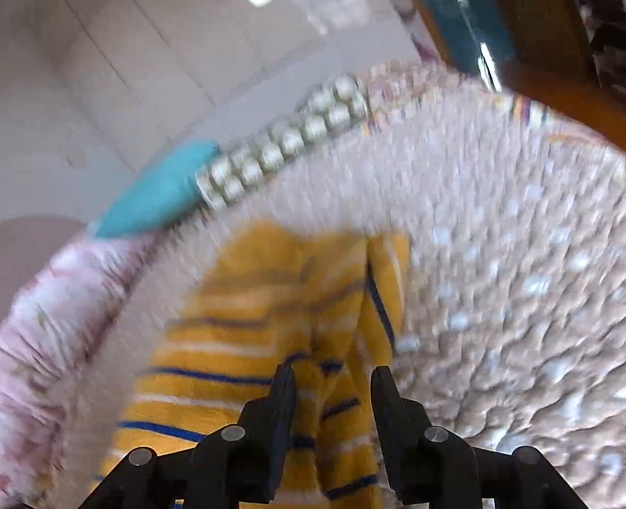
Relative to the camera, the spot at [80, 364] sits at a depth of 22.4 inches.
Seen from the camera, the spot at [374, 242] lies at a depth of 9.4 inches.
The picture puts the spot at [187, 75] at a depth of 67.8 inches.
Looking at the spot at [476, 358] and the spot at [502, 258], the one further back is the spot at [502, 258].
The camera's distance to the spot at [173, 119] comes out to 74.6 inches.
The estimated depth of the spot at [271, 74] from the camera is 69.4 inches.
